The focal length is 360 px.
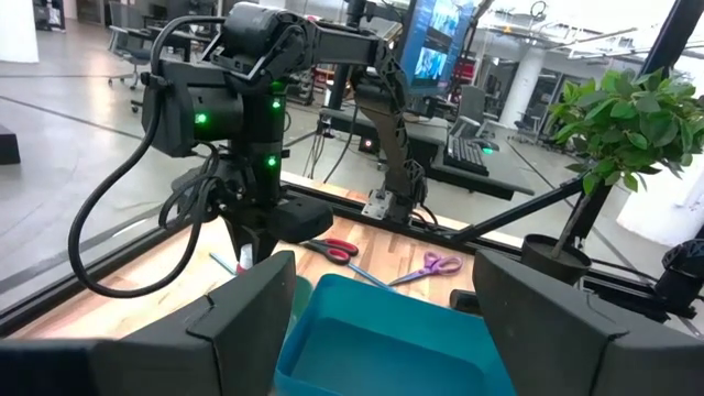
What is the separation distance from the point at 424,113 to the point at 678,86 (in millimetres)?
1032

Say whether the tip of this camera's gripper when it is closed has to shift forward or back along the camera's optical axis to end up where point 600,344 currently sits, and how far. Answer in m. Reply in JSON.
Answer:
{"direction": "back", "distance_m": 0.050}

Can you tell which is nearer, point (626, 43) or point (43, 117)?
point (43, 117)

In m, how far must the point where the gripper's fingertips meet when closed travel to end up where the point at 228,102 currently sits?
0.256

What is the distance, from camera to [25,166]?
8.137 feet

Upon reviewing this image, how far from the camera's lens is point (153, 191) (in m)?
2.568

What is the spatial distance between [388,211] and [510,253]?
0.294m

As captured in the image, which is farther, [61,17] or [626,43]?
[61,17]

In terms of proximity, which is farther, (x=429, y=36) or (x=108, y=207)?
(x=108, y=207)

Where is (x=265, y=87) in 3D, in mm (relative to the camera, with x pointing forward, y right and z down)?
(323, -81, -104)

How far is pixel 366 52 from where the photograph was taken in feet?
1.536

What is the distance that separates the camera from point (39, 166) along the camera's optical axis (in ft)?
8.268

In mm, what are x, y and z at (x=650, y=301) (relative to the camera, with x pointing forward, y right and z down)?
(741, 622, 211)

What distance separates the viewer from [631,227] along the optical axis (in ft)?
12.592

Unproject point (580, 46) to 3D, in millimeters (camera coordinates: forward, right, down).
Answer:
(4730, 3026, -2079)

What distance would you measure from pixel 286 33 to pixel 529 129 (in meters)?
5.417

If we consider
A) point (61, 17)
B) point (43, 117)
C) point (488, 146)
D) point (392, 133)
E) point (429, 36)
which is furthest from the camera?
point (61, 17)

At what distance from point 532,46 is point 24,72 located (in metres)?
6.634

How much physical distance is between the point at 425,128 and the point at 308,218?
1.087 meters

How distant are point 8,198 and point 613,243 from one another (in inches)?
192.14

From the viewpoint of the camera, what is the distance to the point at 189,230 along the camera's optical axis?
63.7 cm

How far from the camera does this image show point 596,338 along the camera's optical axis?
0.060m

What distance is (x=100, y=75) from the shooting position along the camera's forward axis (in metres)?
5.101

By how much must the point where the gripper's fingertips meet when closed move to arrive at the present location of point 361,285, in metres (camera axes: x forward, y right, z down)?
(0.380, -0.001, 0.096)

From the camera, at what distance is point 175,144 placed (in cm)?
29.3

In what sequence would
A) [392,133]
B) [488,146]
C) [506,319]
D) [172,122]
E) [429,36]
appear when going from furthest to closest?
1. [488,146]
2. [429,36]
3. [392,133]
4. [172,122]
5. [506,319]

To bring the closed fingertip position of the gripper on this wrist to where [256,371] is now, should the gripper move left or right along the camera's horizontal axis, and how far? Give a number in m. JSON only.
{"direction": "left", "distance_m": 0.031}
